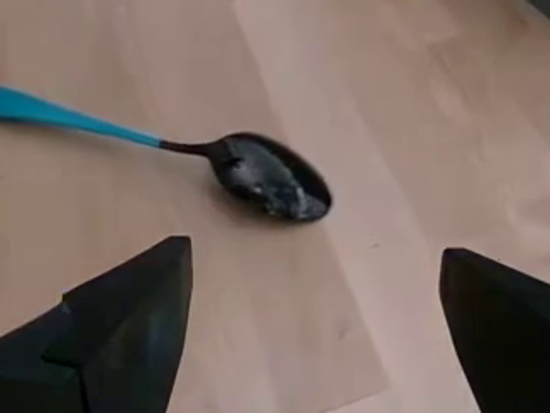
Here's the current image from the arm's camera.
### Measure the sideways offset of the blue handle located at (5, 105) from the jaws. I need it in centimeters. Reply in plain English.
Centering the tool tip on the blue handle located at (5, 105) calls for a sideways translation of 15.3 cm left.

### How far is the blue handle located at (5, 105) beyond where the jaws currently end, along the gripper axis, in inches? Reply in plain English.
For the fingertips to be even with the blue handle located at (5, 105), the arm must advance 7.4 in.

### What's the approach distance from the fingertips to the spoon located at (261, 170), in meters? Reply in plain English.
The approach-axis offset between the TCP and the spoon located at (261, 170) is 0.155 m.

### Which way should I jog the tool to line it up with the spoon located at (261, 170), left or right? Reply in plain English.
The lateral correction needed for the spoon located at (261, 170) is to the left.

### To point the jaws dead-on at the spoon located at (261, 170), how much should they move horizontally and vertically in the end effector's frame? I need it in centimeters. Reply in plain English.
The sideways and vertical offset from the gripper's axis to the spoon located at (261, 170) is 1.6 cm left and 4.3 cm down.

